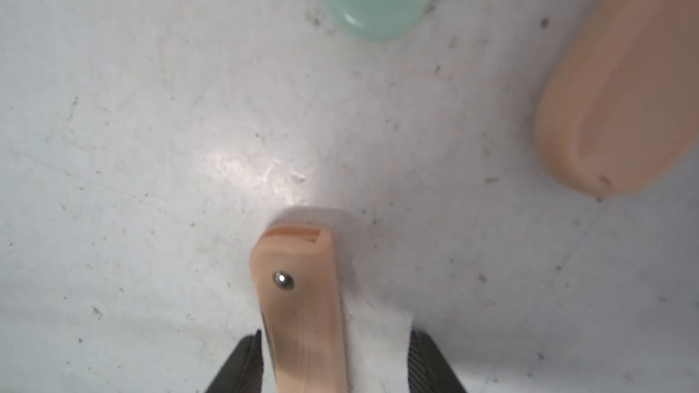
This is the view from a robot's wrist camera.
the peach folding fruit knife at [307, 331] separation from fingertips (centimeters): 1.3
